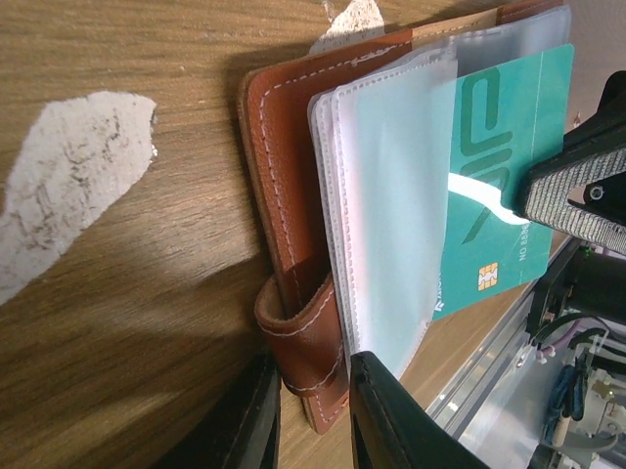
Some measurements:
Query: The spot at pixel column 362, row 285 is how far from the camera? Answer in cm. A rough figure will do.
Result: 9 centimeters
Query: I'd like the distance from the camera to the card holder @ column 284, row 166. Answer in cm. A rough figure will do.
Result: 7 centimeters
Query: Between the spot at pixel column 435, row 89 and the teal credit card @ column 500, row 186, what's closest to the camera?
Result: the spot at pixel column 435, row 89
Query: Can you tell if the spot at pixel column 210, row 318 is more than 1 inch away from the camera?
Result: yes
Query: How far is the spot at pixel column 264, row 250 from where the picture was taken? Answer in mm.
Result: 85 millimeters
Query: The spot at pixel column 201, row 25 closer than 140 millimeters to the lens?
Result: yes
